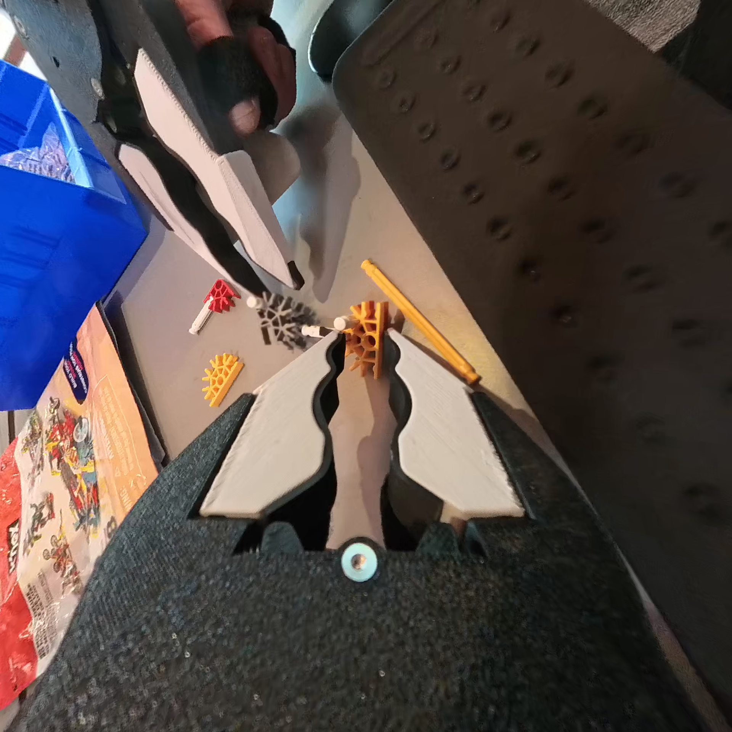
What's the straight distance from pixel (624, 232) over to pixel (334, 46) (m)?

about 0.215 m

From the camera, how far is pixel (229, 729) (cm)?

about 3.6 cm

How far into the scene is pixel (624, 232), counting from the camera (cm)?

about 10.4 cm

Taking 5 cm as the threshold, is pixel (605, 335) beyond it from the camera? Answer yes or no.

yes

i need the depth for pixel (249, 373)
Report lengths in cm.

about 20.5 cm

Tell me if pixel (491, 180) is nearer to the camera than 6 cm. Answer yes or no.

no

